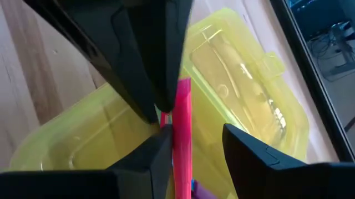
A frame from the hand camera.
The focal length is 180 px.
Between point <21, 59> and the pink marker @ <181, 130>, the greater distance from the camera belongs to point <21, 59>.
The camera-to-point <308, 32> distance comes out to 2210 mm.
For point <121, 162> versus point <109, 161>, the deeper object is point <109, 161>.
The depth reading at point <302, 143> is 290 mm.
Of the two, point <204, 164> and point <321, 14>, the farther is point <321, 14>.
